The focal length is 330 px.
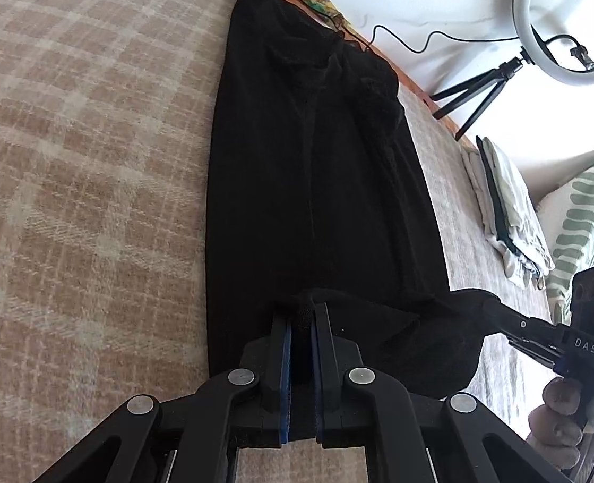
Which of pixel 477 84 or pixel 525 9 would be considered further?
pixel 477 84

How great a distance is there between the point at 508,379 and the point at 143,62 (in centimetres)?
50.8

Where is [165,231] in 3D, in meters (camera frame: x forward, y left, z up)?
(0.149, 0.064, 0.004)

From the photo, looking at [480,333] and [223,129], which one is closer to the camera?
[223,129]

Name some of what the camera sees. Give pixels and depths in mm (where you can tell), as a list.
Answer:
- plaid bed cover (42, 152): 118 mm
- long black garment (312, 173): 220 mm
- striped pillow (583, 221)
- tripod (493, 78): 441 mm

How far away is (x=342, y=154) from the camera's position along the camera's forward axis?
25.0 cm

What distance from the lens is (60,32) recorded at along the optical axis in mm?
138

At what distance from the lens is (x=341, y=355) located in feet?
0.30

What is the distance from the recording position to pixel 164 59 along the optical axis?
0.19 m

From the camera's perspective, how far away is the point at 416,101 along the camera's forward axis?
1.560ft

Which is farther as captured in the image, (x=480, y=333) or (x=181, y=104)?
(x=480, y=333)

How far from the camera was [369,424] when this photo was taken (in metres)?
0.07

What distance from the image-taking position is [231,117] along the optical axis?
0.19 metres

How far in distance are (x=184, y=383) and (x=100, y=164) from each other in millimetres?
111

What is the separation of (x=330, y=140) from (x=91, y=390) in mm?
232

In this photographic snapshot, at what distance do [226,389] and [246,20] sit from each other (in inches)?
11.42

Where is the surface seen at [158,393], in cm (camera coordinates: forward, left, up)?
(11.8, 5.9, -6.5)

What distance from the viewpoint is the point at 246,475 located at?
0.12 meters
